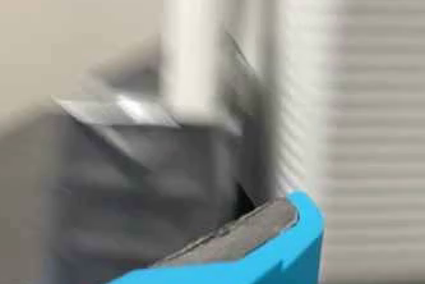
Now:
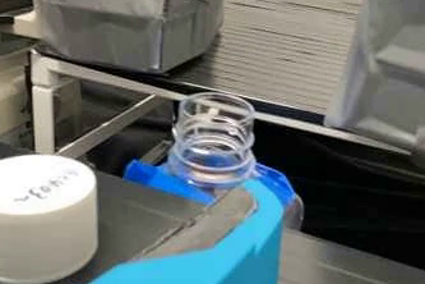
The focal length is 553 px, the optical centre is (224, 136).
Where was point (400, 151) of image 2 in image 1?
out of view
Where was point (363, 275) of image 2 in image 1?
out of view
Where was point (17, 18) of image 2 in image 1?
out of view
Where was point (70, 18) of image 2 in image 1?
out of view
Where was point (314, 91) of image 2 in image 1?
hidden
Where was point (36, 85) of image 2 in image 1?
out of view
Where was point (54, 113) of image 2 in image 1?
out of view
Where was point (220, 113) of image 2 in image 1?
out of view
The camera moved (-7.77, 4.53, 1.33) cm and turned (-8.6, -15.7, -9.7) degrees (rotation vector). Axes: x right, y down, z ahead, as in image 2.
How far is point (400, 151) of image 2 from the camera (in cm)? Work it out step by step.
Match in image 1: out of view, so can't triangulate
Depth: about 29.8 cm
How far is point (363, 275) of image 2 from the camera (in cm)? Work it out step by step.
Match in image 1: out of view, so can't triangulate
Depth: about 18.9 cm
